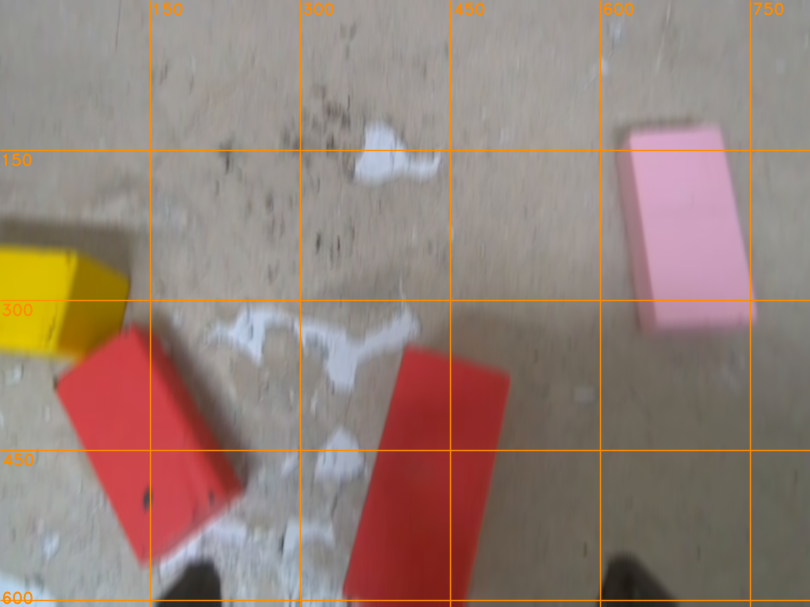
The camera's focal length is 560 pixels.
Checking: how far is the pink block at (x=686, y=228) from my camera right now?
16.9 centimetres.
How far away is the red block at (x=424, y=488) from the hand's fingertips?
4.8 centimetres.
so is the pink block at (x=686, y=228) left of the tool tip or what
No.
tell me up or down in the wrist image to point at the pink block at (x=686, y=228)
Up.
